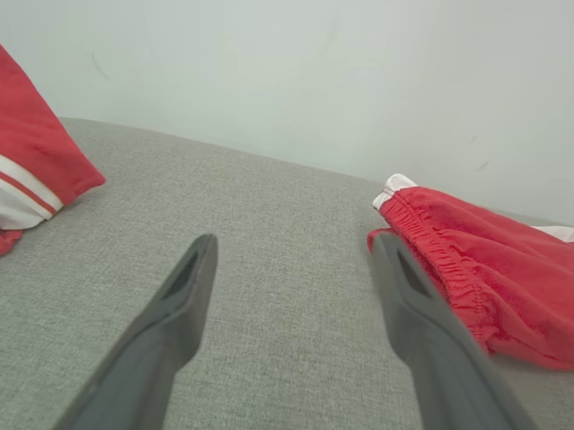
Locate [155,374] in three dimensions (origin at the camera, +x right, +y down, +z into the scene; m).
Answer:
(-0.024, 0.030, 0.071)

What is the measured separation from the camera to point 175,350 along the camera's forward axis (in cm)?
8.0

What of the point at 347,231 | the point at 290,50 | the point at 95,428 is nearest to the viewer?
the point at 95,428

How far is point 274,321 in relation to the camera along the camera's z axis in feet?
0.750

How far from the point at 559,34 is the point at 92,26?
62.7 cm

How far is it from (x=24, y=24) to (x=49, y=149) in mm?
432

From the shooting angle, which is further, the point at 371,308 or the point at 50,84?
the point at 50,84

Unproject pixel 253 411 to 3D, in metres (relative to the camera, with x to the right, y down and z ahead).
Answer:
(-0.016, 0.095, 0.182)

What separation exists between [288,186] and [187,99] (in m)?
0.285

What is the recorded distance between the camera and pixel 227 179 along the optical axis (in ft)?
1.224

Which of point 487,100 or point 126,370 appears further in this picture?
point 487,100

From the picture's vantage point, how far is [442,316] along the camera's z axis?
0.077 meters

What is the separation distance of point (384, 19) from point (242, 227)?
380 millimetres

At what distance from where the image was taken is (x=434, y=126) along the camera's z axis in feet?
1.900

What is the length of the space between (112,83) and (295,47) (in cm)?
27.3

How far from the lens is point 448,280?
0.238 metres

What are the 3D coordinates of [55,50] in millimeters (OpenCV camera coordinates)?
(-333, -237, 569)

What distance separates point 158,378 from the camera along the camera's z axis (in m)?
0.072

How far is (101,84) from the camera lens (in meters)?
0.587

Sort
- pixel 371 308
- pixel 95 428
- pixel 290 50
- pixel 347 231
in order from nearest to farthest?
pixel 95 428 < pixel 371 308 < pixel 347 231 < pixel 290 50

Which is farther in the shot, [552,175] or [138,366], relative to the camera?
[552,175]

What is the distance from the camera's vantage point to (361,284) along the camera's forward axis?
0.877 feet

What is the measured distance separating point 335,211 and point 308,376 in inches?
7.05
